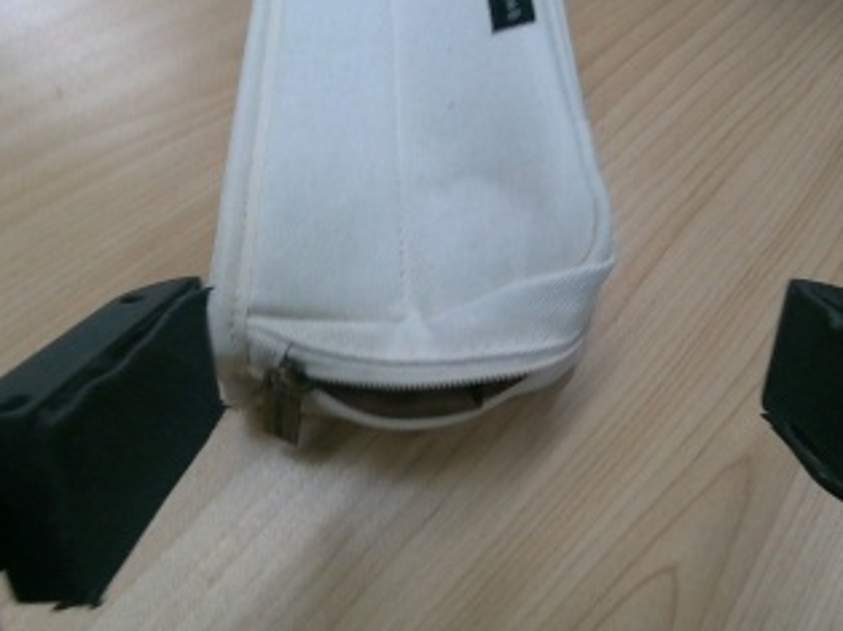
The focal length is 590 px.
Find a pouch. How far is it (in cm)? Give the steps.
Pixel: (412, 259)
Opposite edges: (221, 213), (608, 213)
Span in pixels = 608 - 221 = 387 px
Real span ≈ 9.3 cm
Depth = focal length * real span / span in pixels = 590 * 9.3 / 387 = 14.2 cm
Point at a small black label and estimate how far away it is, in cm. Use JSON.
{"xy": [519, 17], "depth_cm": 16.3}
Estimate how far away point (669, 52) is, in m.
0.252
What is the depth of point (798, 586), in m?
0.148
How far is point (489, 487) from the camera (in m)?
0.156
